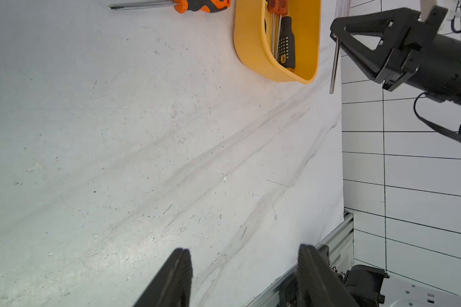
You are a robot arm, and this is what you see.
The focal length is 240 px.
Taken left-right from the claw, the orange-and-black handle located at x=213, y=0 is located 2.9 centimeters left.
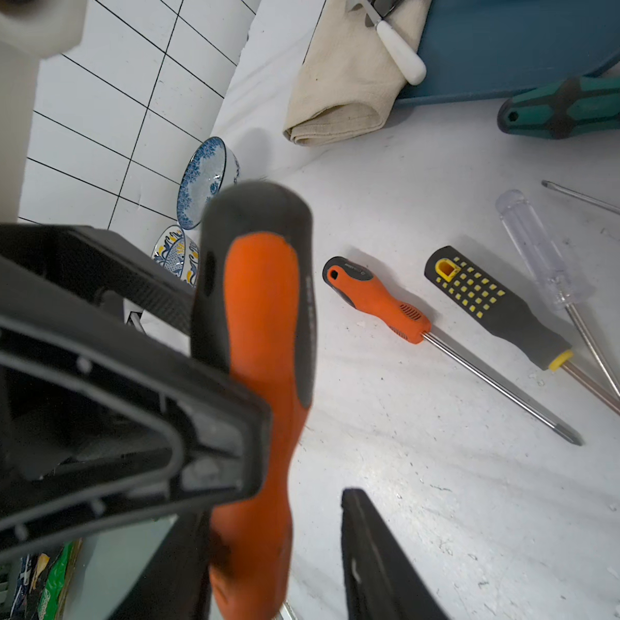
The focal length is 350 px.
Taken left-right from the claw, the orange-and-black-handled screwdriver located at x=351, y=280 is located 5.8 centimeters right.
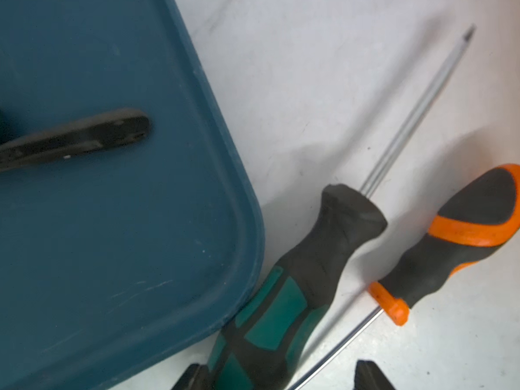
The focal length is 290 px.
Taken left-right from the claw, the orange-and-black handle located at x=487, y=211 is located 8.1 centimeters right.
